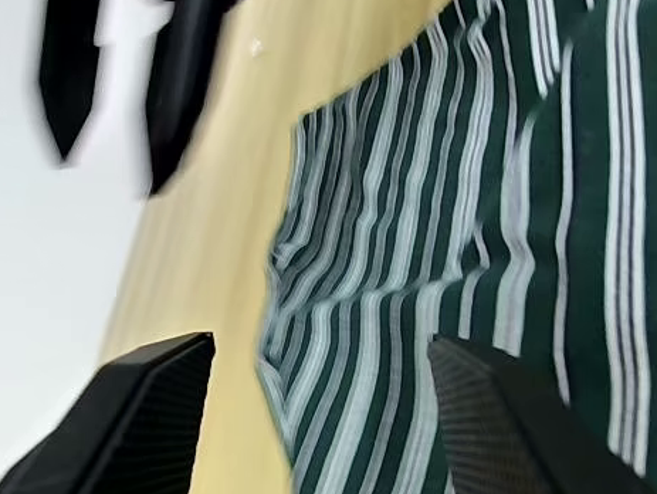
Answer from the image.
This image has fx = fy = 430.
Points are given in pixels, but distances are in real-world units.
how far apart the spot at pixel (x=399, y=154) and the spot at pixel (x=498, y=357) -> 0.203 meters
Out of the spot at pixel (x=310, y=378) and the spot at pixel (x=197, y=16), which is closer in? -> The spot at pixel (x=197, y=16)
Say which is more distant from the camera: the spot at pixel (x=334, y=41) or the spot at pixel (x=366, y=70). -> The spot at pixel (x=334, y=41)
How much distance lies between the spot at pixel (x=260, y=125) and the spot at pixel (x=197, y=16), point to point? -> 0.293 meters
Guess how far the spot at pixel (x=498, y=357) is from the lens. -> 0.078 meters
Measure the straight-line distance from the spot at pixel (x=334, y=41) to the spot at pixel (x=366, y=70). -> 0.078 meters
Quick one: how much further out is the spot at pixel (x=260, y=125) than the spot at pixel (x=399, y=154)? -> 0.189 meters
